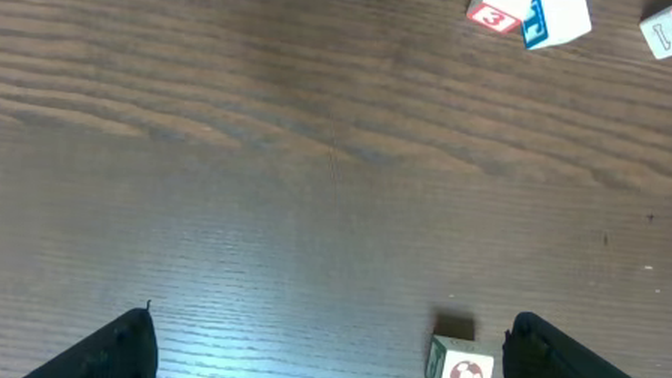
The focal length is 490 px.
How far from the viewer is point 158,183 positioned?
0.996 ft

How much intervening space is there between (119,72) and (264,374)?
0.21 metres

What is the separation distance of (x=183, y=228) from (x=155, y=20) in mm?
133

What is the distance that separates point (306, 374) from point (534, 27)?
0.27 m

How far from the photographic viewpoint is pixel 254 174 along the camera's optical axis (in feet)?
1.02

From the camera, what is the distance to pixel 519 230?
333 millimetres

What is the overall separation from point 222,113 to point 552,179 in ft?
0.74

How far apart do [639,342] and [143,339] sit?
1.190ft

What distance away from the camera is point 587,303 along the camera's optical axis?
0.34 metres

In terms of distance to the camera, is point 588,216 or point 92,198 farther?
point 588,216

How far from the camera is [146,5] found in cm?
30.0

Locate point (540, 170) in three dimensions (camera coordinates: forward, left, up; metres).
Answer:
(0.334, -0.140, 0.013)

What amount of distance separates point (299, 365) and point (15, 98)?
0.794 feet

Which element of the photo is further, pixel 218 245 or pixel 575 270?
pixel 575 270

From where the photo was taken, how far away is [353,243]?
319mm

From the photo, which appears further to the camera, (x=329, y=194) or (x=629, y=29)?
(x=629, y=29)

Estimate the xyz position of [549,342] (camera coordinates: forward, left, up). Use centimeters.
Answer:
(8.2, -3.5, -2.5)

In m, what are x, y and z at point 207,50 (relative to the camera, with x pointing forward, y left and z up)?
(0.306, 0.082, 0.089)

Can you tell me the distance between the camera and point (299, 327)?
316 mm

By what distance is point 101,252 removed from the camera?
300 mm

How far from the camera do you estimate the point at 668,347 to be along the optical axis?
0.35 m
